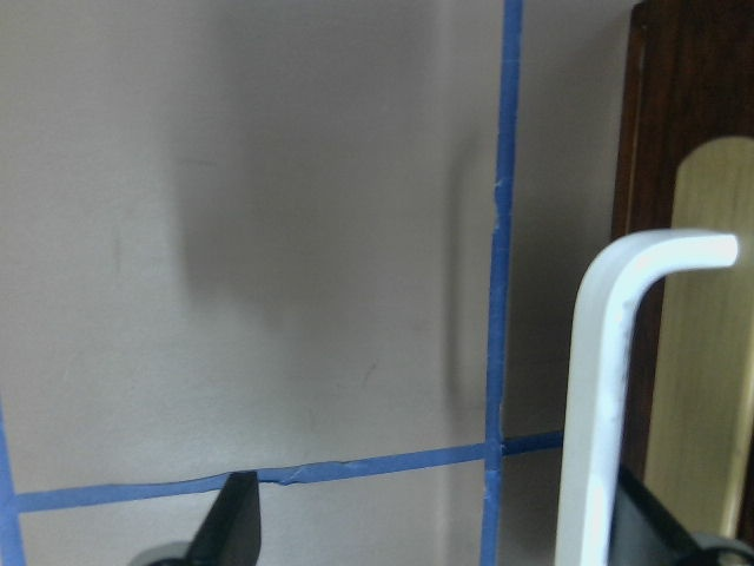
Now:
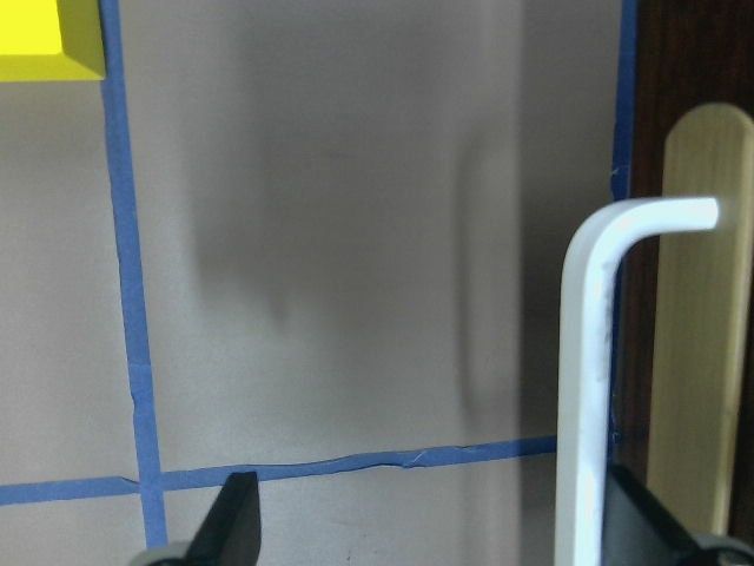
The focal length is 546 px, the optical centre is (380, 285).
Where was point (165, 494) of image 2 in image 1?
[21, 516]
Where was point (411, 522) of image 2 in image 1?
[290, 539]
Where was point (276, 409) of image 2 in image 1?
[142, 426]
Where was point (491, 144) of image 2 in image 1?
[371, 156]
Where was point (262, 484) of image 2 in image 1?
[128, 503]
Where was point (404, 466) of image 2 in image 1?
[282, 483]
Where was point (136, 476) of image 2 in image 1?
out of view
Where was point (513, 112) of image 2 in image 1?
[393, 124]
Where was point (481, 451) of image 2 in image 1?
[363, 466]
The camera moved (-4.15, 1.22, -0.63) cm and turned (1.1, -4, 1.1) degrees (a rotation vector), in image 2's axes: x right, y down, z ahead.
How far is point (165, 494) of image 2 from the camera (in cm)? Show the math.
Match in image 1: (21, 516)
Lens distortion: small
With the camera's turn undone = (21, 516) rotated by (-1.1, 4, -1.1) degrees = (75, 525)
Shift in x = 75 − 165 = -90 px
Pixels from centre = 75 − 380 = -305 px
Depth = (focal length × move right − pixels from centre × move ahead) / shift = (546 × (-4.15) − (-305) × (-0.63)) / (-90) = (-2265.9 − 192.15) / (-90) = -2458.05 / (-90) = 27.3 cm
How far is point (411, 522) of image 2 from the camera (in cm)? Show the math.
Match in image 1: (290, 539)
Lens distortion: small
With the camera's turn undone = (290, 539) rotated by (-1.1, 4, -1.1) degrees = (333, 551)
Shift in x = 333 − 411 = -78 px
Pixels from centre = 333 − 380 = -47 px
Depth = (focal length × move right − pixels from centre × move ahead) / shift = (546 × (-4.15) − (-47) × (-0.63)) / (-78) = (-2265.9 − 29.61) / (-78) = -2295.51 / (-78) = 29.4 cm
